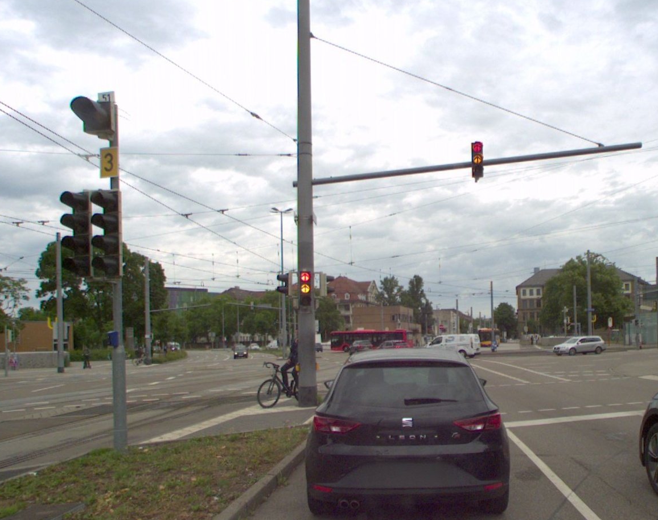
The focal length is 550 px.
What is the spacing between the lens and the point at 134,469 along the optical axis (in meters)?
6.44

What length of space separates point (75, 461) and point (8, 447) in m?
2.93

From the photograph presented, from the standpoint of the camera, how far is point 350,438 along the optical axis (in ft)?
13.8

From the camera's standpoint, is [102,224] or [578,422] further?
[578,422]

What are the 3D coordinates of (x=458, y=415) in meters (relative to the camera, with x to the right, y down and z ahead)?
(1.03, 1.19, 4.10)

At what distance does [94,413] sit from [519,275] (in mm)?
27827

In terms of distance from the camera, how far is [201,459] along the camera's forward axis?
6.76 metres

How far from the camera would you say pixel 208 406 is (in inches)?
570

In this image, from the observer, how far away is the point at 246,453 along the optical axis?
691 cm

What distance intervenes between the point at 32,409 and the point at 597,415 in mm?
14548

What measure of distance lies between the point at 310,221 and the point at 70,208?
21.6 feet

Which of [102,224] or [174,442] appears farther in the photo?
[174,442]

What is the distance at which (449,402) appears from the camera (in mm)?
4157

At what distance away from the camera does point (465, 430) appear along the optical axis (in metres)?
4.13

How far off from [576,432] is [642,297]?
4836 cm

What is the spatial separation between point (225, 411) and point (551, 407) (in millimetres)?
7480

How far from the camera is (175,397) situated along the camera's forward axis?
57.1 feet

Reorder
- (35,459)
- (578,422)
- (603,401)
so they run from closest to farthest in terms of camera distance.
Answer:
(35,459)
(578,422)
(603,401)

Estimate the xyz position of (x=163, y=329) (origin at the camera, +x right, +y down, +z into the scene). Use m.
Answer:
(-18.34, 8.14, 65.98)

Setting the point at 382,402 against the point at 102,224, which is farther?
the point at 102,224

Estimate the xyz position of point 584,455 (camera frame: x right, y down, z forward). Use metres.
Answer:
(3.32, 2.47, 6.49)

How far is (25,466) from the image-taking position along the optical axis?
25.1 ft

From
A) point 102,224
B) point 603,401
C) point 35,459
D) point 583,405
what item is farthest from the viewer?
point 603,401
